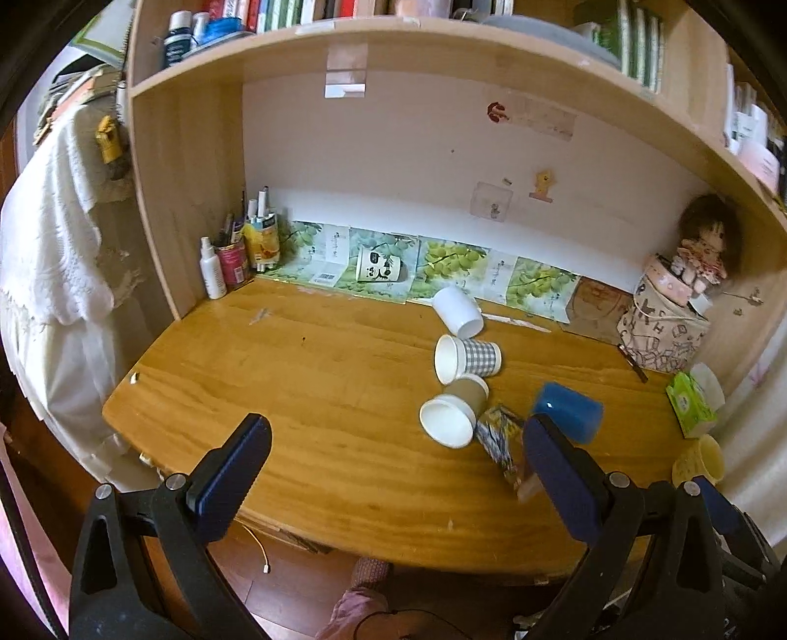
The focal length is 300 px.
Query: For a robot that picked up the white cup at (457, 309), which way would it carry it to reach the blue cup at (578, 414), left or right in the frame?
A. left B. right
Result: B.
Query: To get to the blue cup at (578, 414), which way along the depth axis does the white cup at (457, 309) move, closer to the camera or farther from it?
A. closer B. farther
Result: A.
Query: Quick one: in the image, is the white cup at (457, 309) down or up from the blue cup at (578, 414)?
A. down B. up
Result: B.
